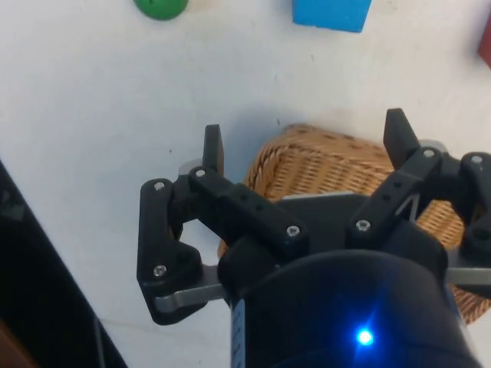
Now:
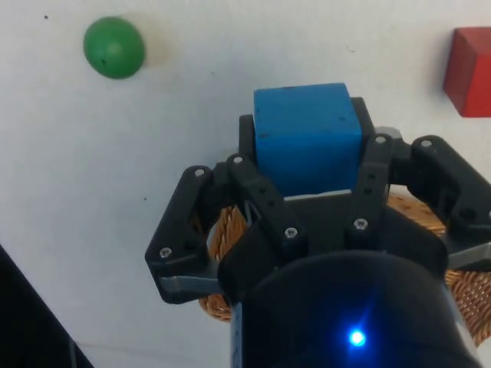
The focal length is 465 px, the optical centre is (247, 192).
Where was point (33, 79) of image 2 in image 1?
[73, 17]
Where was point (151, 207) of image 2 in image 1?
[176, 158]
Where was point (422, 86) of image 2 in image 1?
[457, 49]
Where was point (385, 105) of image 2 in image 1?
[419, 66]
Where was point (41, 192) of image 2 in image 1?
[68, 135]
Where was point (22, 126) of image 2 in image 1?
[57, 65]
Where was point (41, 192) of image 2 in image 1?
[69, 135]
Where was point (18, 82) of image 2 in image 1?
[57, 19]
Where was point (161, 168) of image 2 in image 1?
[191, 118]
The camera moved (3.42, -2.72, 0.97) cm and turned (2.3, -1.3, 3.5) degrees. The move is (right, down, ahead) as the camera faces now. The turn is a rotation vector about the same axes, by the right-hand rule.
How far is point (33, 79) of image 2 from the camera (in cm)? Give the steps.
Match in image 1: (73, 17)
Lens distortion: small
With the camera's turn undone = (73, 17) rotated by (-2.3, 1.3, -3.5) degrees = (78, 50)
Disparity in x = 78 − 33 = 45 px
Pixels from centre = 78 − 247 = -169 px
Depth = (focal length × move right − pixels from centre × move ahead) ÷ disparity = (465 × 3.42 − (-169) × 0.97) ÷ 45 = (1590.3 − (-163.93)) ÷ 45 = 1754.23 ÷ 45 = 39.0 cm
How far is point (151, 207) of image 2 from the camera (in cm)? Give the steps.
Match in image 1: (176, 158)
Lens distortion: small
With the camera's turn undone = (176, 158) rotated by (-2.3, 1.3, -3.5) degrees = (186, 181)
Disparity in x = 186 − 151 = 35 px
Pixels from centre = 186 − 247 = -61 px
Depth = (focal length × move right − pixels from centre × move ahead) ÷ disparity = (465 × 3.42 − (-61) × 0.97) ÷ 35 = (1590.3 − (-59.17)) ÷ 35 = 1649.47 ÷ 35 = 47.1 cm
